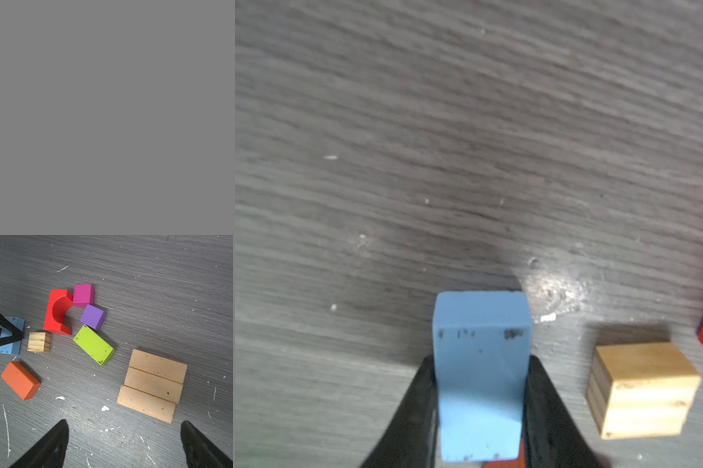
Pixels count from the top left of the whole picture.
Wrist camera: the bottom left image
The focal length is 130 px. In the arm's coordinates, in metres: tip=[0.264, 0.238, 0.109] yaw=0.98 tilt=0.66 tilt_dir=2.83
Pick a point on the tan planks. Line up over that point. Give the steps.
Tan planks: at (152, 385)
Where the gripper would land: (137, 403)
Offset right in the image ≈ 0.021 m
Offset up in the image ≈ 0.021 m
Image right, in the arm's axes = (cos(yaw), sin(yaw)) = (cos(0.98), sin(0.98)) = (0.557, 0.830)
Image up, in the arm's axes = (-sin(yaw), cos(yaw)) = (-0.830, 0.557)
Move = offset right · image right + offset up · image up = 0.021 · (0.557, 0.830) + 0.021 · (-0.830, 0.557) = (-0.006, 0.029) m
Target = tip + move = (0.264, 0.238) + (-0.006, 0.029) = (0.258, 0.267) m
Length of the move = √((-0.006)² + 0.029²) = 0.030 m
Lined up before the move (within 0.02 m)? 0.030 ≥ 0.02, so no
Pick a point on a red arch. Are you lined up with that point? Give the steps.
Red arch: at (57, 313)
Where the gripper would land: (137, 403)
Offset right in the image ≈ -0.123 m
Offset up in the image ≈ 0.127 m
Image right, in the arm's axes = (cos(yaw), sin(yaw)) = (cos(0.98), sin(0.98)) = (0.557, 0.830)
Image up, in the arm's axes = (-sin(yaw), cos(yaw)) = (-0.830, 0.557)
Move = offset right · image right + offset up · image up = -0.123 · (0.557, 0.830) + 0.127 · (-0.830, 0.557) = (-0.174, -0.031) m
Target = tip + move = (0.264, 0.238) + (-0.174, -0.031) = (0.090, 0.207) m
Length of the move = √((-0.174)² + (-0.031)²) = 0.177 m
Lined up (within 0.02 m)? 0.177 ≥ 0.02, so no
